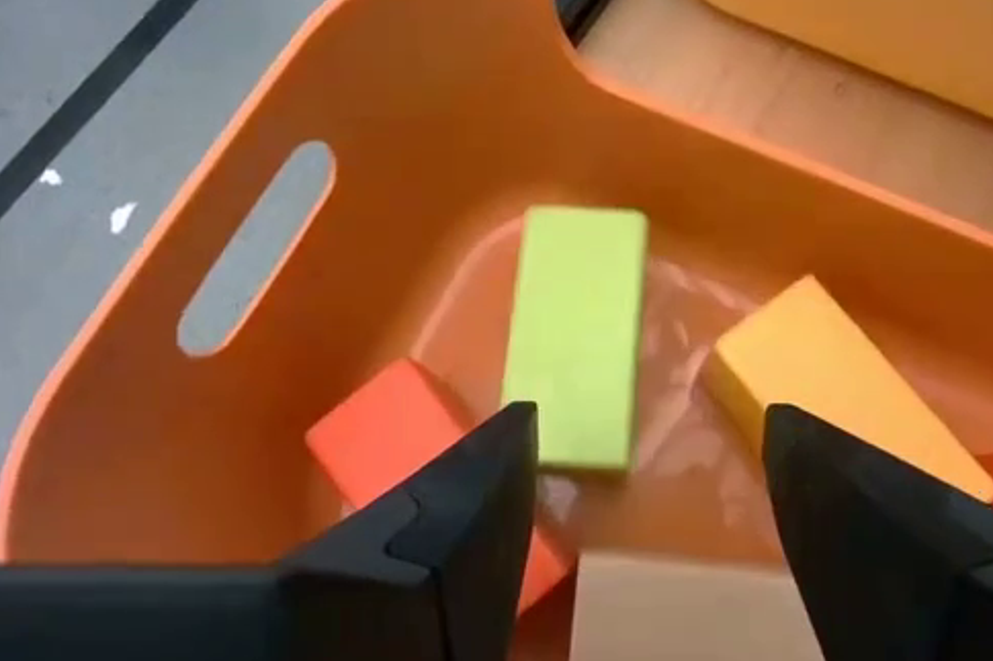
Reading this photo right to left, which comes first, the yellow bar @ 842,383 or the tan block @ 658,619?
the yellow bar
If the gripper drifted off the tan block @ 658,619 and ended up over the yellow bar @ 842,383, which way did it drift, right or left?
right
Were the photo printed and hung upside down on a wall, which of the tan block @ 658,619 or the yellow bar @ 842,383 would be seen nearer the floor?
the yellow bar
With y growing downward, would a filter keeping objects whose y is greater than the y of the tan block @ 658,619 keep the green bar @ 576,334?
no
